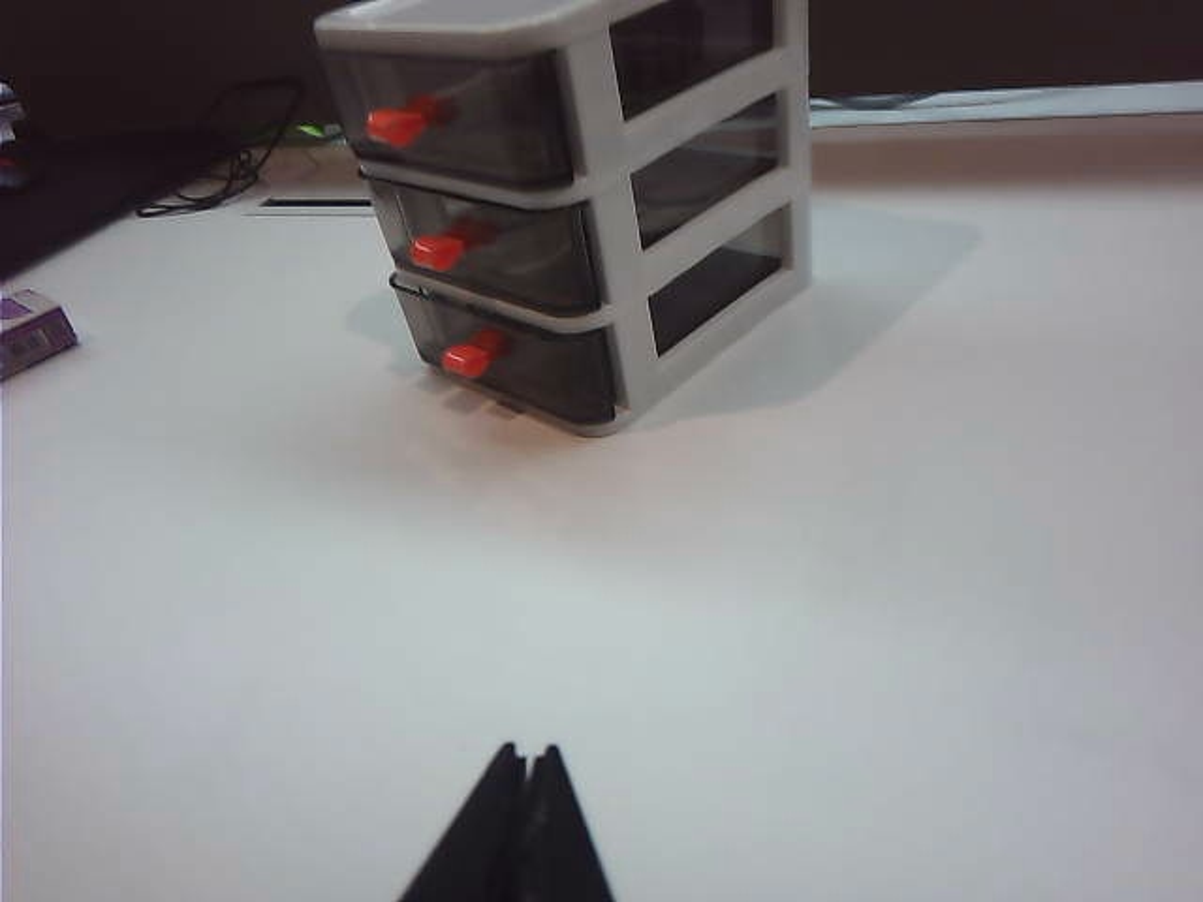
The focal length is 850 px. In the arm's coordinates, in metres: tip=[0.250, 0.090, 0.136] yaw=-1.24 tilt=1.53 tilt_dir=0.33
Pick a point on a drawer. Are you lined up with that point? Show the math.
Drawer: pixel (557, 374)
Spot straight below the gripper: below the image
Gap right in the image ≈ -0.030 m
Gap up in the image ≈ 0.249 m
Image right, in the arm's axes = (cos(yaw), sin(yaw)) = (cos(-1.24), sin(-1.24)) = (0.325, -0.946)
Image up, in the arm's axes = (-sin(yaw), cos(yaw)) = (0.946, 0.325)
Move = gap right * image right + gap up * image up = -0.030 * (0.325, -0.946) + 0.249 * (0.946, 0.325) = (0.226, 0.109) m
New position = tip + move = (0.250, 0.090) + (0.226, 0.109) = (0.476, 0.199) m
Length of the move = sqrt(0.226^2 + 0.109^2) = 0.251 m
Lined up (within 0.02 m)? 0.251 >= 0.02, so no
